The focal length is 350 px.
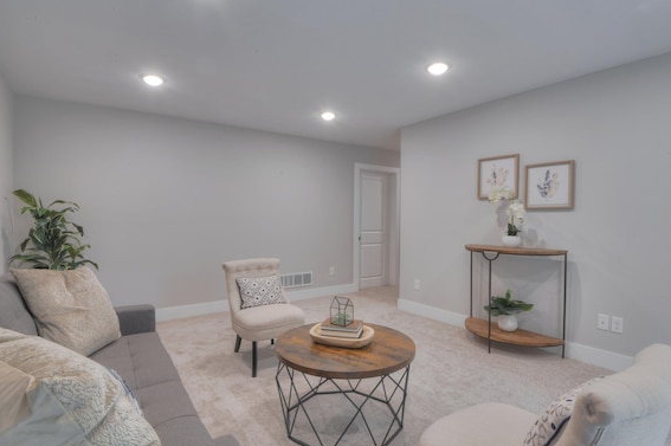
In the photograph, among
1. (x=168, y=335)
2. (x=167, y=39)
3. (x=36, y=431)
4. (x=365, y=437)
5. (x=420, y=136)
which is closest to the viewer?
(x=36, y=431)

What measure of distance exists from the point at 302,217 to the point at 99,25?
3.35 meters

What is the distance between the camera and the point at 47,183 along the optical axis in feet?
12.0

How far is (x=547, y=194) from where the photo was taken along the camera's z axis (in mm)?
3126

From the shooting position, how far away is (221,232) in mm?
4599

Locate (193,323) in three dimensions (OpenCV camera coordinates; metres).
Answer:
(-1.62, 1.15, 4.04)

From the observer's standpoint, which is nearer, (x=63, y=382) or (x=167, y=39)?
(x=63, y=382)

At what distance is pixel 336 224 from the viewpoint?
5.58 metres

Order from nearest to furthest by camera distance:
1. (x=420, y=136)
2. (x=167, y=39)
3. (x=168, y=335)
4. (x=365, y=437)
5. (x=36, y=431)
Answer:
1. (x=36, y=431)
2. (x=365, y=437)
3. (x=167, y=39)
4. (x=168, y=335)
5. (x=420, y=136)

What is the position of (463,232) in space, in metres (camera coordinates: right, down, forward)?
(1.42, 0.11, 3.83)

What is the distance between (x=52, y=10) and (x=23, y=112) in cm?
203

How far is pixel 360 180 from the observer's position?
5.83 metres

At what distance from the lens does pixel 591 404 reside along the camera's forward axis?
70 cm

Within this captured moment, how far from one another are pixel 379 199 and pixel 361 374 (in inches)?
185

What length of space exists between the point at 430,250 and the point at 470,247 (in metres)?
0.87

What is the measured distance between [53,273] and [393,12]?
246 centimetres

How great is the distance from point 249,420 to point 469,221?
113 inches

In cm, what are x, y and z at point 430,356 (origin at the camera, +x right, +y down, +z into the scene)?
(83, 118, 302)

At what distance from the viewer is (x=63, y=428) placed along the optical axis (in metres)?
0.77

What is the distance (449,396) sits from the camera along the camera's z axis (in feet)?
7.69

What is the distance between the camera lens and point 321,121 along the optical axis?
14.3 feet

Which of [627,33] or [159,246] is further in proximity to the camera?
[159,246]

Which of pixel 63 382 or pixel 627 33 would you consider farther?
pixel 627 33
